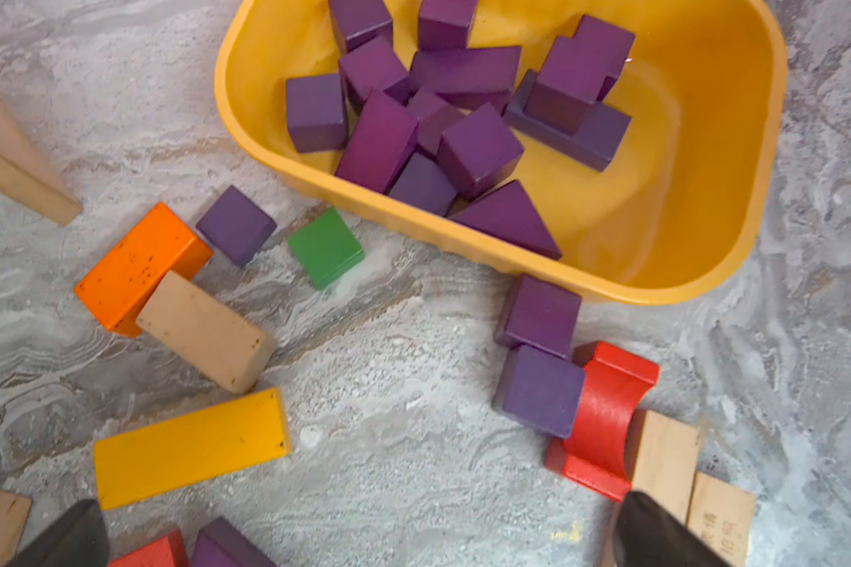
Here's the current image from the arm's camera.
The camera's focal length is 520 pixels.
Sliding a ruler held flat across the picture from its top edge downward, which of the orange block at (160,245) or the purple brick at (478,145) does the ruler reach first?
the purple brick

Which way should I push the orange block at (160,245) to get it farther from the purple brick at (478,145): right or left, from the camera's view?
left

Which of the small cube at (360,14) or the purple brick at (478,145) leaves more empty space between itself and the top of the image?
the purple brick

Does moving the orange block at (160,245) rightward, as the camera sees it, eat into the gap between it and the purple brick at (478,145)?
yes

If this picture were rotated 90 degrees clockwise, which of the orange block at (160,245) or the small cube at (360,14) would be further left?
the orange block

